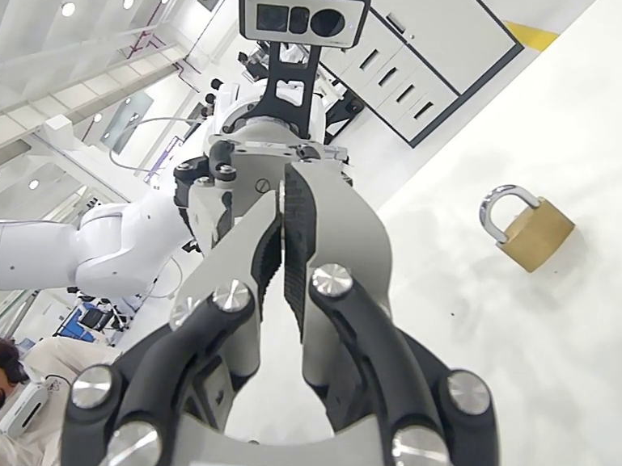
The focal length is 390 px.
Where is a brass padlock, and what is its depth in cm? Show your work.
Location: (539, 228)
Edge pixels: (500, 247), (543, 197)
Span in the image = sqrt((543 - 500)^2 + (247 - 197)^2) = 66 px
Actual span ≈ 4.3 cm
Depth = focal length * actual span / span in the image = 390 * 4.3 / 66 = 25.4 cm
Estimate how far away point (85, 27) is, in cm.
524.3
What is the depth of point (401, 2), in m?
1.929
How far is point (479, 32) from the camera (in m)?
1.960
